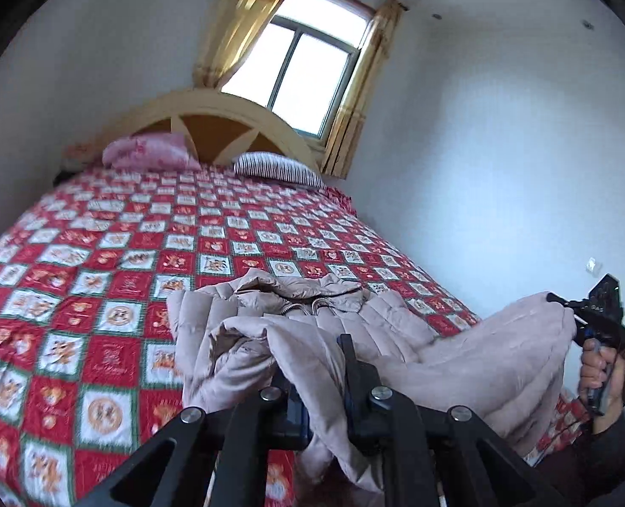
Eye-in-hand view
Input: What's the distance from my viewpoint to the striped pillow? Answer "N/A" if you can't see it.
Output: around 5.0 ft
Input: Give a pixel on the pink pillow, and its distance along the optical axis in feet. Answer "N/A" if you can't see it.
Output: (x=150, y=152), 3.6 ft
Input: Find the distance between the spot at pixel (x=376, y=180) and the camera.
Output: around 7.5 ft
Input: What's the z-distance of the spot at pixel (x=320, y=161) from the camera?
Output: around 6.4 ft
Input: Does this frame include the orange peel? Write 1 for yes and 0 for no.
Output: 0
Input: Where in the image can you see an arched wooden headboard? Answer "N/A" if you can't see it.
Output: (x=218, y=122)
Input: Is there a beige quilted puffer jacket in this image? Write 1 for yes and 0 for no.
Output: 1
